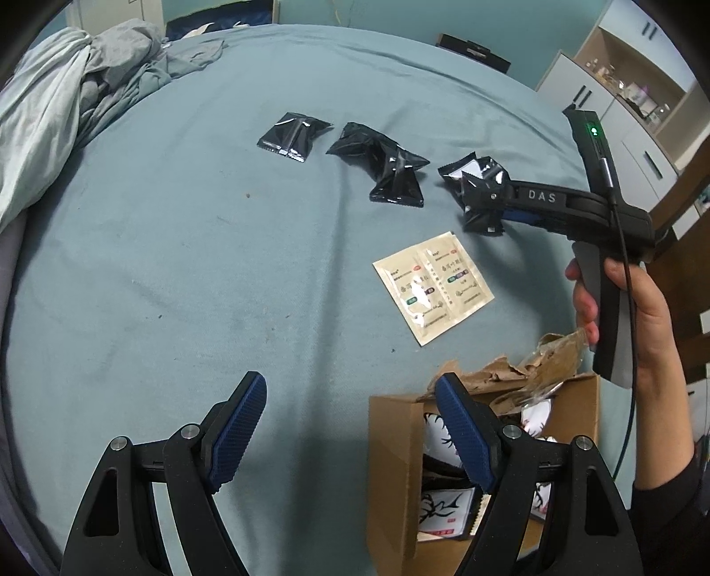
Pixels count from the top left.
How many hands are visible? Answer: One hand is visible.
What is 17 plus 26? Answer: 17 plus 26 is 43.
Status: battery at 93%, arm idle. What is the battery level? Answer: 93%
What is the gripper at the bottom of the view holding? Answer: It isn't holding anything; its two jaws are open and apart.
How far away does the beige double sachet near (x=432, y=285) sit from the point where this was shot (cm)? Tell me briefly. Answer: Roughly 23 cm.
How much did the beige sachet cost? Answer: I can't tell its price from the photo.
